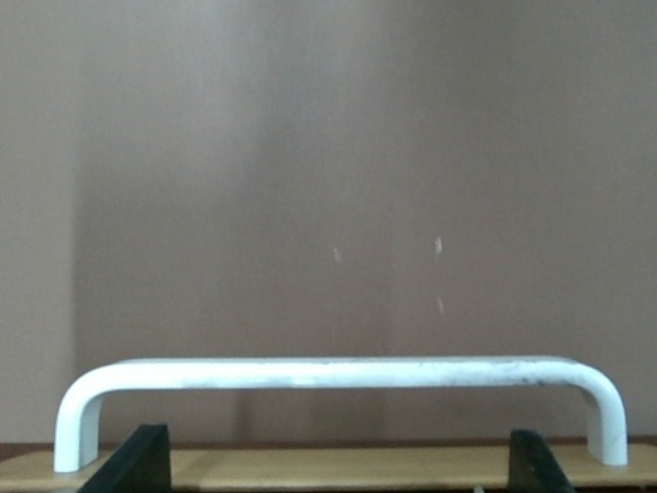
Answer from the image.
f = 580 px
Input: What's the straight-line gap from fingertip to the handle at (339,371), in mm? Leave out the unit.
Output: 36
